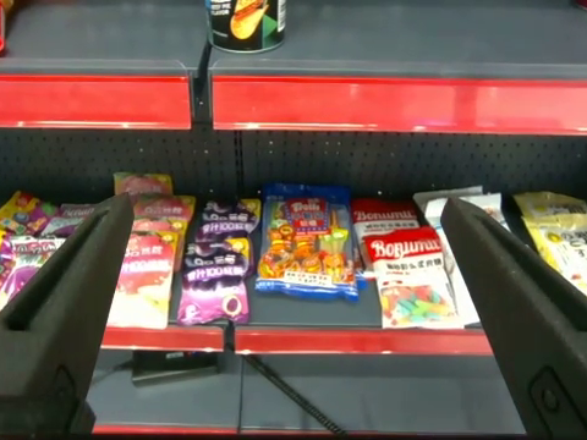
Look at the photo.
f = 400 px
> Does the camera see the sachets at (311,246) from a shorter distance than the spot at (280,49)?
no
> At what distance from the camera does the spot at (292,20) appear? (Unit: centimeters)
37.4
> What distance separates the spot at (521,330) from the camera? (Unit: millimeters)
93
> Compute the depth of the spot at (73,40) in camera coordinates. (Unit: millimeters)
323
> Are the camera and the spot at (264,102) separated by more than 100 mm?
yes
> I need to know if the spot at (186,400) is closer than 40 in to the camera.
yes
